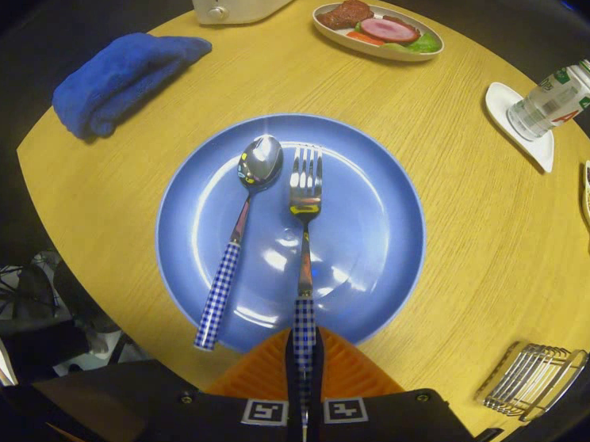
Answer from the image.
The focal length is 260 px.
Check the photo: how much farther is the spot at 387,123 than the wooden table at pixel 483,251?
=> About 1.5 inches.
Check the photo: how much farther is the blue plate at pixel 380,172 than the spoon at pixel 224,284?
=> About 1.5 inches.
Check the photo: how much farther is the spot at 325,108 than the spot at 122,296?
=> About 2.0 inches.
What's the camera depth reading for the spot at 418,63?
=> About 11.0 inches.
If you measured straight from the spoon at pixel 224,284 to the wooden table at pixel 483,251 with a ruler, what would you get?
=> About 9.3 inches.
